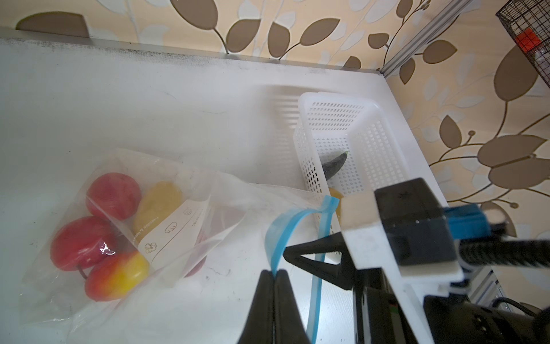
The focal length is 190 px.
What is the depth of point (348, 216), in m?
0.10
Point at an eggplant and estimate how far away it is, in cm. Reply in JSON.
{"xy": [334, 165], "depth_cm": 44.7}
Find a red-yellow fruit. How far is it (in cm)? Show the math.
Position in the image: (119, 275)
Opposite edges: (102, 261), (129, 292)
Size in the image = sqrt((129 - 102)^2 + (292 - 261)^2) = 41 px
Real size ≈ 4.8 cm
Distance = focal length * real size / size in the image = 190 * 4.8 / 41 = 22.2 cm
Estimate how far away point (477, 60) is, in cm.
59.3
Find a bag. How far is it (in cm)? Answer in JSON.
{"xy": [74, 297], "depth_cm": 24.4}
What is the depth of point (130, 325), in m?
0.26
